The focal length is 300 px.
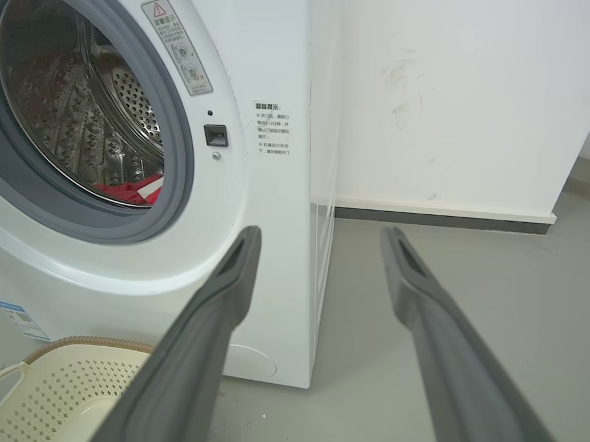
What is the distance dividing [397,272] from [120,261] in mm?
473

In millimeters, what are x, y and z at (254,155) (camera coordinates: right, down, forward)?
(-39, -64, 296)

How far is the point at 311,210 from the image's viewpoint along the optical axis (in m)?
0.341

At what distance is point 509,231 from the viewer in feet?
2.984

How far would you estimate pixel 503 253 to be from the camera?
83.4 cm

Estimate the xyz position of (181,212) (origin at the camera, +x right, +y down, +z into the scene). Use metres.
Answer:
(-0.140, -0.011, 0.386)

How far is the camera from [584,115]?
689 millimetres

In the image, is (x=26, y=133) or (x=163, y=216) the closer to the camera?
(x=163, y=216)

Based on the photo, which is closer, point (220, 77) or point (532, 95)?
point (220, 77)

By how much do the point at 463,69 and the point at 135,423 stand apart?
0.886 meters

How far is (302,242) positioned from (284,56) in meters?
0.191

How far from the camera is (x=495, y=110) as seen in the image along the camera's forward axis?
0.737 metres

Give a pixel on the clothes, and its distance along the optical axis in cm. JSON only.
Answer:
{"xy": [129, 189], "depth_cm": 58.4}

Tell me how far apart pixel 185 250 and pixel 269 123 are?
232 millimetres

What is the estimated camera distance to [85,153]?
652mm

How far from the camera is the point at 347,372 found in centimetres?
59.0

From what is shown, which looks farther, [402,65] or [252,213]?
[402,65]

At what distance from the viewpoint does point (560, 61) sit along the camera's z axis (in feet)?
2.107
